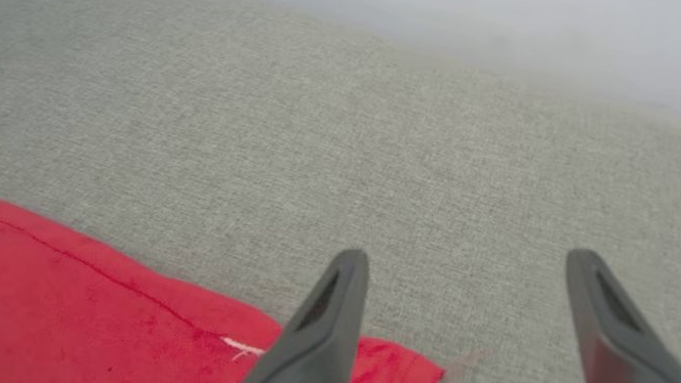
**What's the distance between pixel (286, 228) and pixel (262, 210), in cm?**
About 1.7cm.

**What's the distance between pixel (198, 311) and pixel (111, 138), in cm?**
About 12.0cm.

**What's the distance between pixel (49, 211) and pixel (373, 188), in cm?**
About 14.9cm.

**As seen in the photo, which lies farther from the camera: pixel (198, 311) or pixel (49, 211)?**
Pixel (49, 211).

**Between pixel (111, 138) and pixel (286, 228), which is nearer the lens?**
Pixel (286, 228).

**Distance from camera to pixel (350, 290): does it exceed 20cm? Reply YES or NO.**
NO.

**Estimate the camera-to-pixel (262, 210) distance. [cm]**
About 25.8cm.

